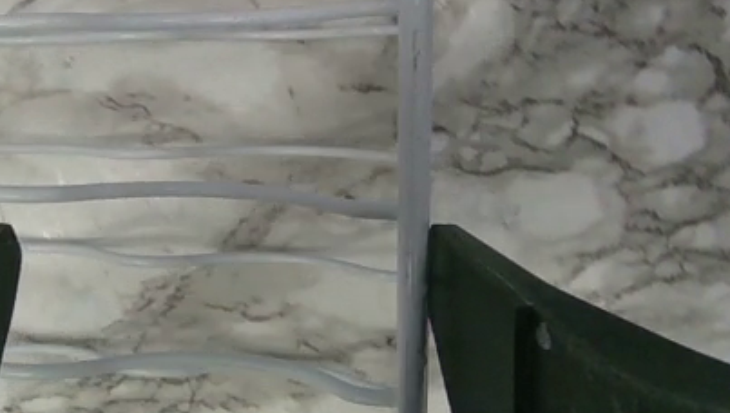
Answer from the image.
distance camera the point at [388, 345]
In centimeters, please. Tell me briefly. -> The distance from the camera to the point at [388, 345] is 30 cm.
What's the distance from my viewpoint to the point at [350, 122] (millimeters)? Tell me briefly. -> In this image, the depth of the point at [350, 122] is roughly 283 mm.
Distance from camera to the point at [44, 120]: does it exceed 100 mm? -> yep
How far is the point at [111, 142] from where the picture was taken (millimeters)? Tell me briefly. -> Measured from the camera, the point at [111, 142] is 287 mm away.
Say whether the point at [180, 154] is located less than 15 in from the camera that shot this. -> yep
